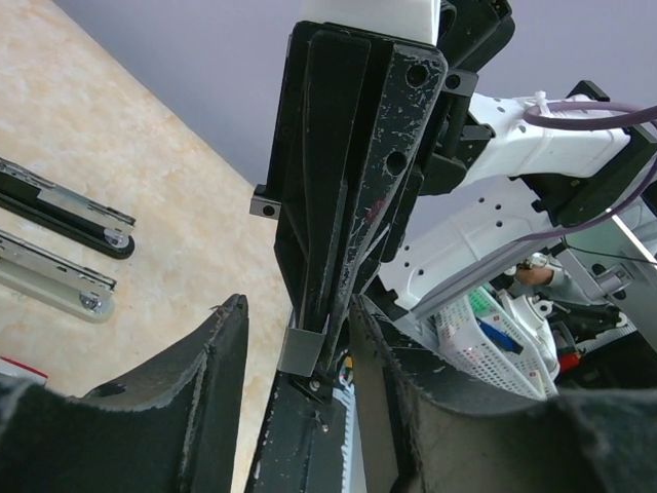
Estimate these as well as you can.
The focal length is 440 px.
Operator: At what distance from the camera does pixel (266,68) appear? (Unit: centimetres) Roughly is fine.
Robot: About 74 centimetres.
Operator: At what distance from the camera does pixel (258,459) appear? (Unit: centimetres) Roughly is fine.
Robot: About 45 centimetres.
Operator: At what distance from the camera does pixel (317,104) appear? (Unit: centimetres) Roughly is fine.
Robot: About 17 centimetres.
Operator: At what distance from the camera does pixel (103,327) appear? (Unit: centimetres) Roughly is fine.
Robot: About 40 centimetres.
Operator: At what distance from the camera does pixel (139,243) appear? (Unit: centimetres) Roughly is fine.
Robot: About 50 centimetres.
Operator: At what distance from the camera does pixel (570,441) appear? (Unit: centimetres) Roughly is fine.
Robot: About 3 centimetres.
